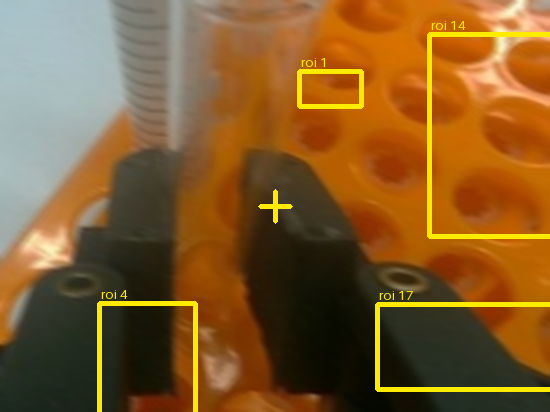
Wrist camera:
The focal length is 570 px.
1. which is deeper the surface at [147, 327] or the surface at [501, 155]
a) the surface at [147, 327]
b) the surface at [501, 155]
b
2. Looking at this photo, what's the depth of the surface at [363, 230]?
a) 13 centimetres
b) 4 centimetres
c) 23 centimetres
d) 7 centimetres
a
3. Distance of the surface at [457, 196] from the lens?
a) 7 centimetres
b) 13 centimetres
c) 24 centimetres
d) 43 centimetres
b
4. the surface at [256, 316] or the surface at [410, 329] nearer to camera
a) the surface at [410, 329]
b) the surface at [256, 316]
a
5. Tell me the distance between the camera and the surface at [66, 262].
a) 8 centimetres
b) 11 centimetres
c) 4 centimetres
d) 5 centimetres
b
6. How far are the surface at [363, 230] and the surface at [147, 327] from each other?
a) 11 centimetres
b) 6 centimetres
b
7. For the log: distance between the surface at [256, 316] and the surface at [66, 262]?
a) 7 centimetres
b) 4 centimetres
b
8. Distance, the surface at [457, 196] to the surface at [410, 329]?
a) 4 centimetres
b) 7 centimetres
b
